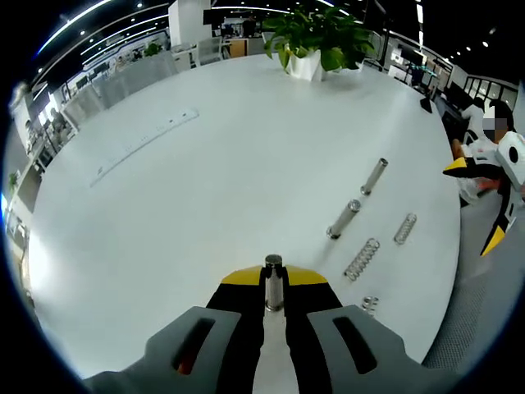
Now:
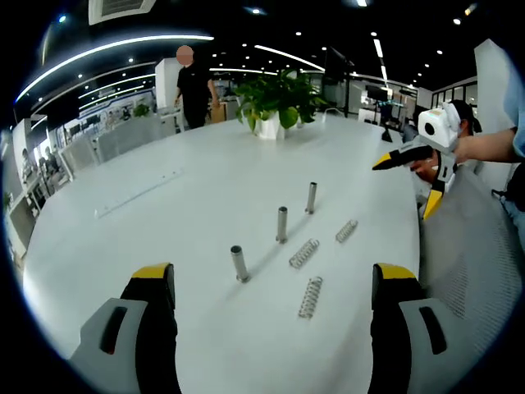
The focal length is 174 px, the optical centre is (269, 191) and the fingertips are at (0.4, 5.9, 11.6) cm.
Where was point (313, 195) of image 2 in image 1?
[378, 175]
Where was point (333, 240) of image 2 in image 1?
[391, 240]
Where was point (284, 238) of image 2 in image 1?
[339, 234]
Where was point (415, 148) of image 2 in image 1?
[489, 165]
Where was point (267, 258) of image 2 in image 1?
[316, 261]
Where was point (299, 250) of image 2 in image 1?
[357, 256]
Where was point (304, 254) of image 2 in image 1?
[363, 263]
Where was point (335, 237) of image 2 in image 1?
[394, 237]
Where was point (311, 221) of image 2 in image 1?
[367, 205]
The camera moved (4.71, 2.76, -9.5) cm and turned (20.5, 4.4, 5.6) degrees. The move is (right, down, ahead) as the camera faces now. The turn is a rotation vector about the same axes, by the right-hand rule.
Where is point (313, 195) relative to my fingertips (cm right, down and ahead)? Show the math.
Match in image 1: (378, 175)
Lens distortion: too large to triangulate
Depth by eye ≈ 28.3 cm
Right of the camera ≈ 7.4 cm
Down from the camera ≈ 0.8 cm
From the fingertips = (right, down, depth) - fingertips = (7.4, 0.8, 28.3) - (0.4, 5.9, 11.6) = (7.0, -5.1, 16.7) cm
Would the fingertips close on that exact spot? no
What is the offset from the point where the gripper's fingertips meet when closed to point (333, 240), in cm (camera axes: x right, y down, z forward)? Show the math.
Match in image 1: (391, 240)
Lens distortion: too large to triangulate
Depth by eye ≈ 24.6 cm
Right of the camera ≈ 9.8 cm
Down from the camera ≈ 7.6 cm
From the fingertips = (right, down, depth) - fingertips = (9.8, 7.6, 24.6) - (0.4, 5.9, 11.6) = (9.4, 1.7, 13.0) cm
Would the fingertips close on that exact spot? no
